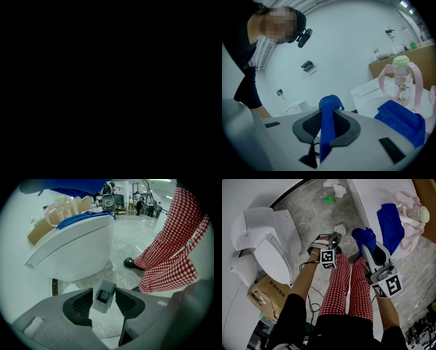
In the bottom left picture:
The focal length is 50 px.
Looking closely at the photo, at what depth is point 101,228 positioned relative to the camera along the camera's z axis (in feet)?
0.62

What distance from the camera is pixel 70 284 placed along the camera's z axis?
50.4cm

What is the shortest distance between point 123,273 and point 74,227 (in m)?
0.52

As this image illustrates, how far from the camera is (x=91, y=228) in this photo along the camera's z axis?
0.554 feet

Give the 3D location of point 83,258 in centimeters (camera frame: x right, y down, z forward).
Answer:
(-12.5, -2.9, 27.6)

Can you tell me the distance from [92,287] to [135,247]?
0.75 meters

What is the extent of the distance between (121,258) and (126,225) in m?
1.04

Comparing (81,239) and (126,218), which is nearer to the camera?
(81,239)

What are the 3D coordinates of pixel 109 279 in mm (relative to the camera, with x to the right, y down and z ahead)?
(42, 157, 490)

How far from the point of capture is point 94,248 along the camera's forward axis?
258mm

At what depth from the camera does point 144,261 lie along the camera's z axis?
336 millimetres

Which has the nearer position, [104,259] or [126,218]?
[104,259]

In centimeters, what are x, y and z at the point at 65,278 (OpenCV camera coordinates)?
(-38.0, 14.5, 40.4)

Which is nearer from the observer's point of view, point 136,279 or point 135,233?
point 136,279

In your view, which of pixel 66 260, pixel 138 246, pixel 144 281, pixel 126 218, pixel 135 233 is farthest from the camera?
pixel 126 218

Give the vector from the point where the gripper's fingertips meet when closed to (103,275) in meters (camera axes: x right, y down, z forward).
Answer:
(-0.030, 0.066, 0.410)

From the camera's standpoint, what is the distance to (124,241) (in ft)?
2.41

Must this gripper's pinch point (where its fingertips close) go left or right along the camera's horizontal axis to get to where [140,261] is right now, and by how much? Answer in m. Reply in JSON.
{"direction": "right", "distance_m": 0.284}

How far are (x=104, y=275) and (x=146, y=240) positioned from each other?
2.974ft

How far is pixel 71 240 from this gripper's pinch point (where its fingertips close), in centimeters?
20.9

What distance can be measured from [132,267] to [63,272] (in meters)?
0.62

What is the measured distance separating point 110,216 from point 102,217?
44 mm

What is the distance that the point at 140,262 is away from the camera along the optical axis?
0.38 meters

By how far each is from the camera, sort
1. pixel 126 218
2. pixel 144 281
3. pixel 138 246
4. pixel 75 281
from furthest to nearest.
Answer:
pixel 126 218 → pixel 138 246 → pixel 75 281 → pixel 144 281

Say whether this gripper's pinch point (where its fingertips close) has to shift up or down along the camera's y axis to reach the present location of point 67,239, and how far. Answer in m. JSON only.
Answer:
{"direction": "up", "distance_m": 0.145}

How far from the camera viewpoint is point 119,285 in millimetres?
450

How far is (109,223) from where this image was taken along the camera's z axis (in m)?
0.20
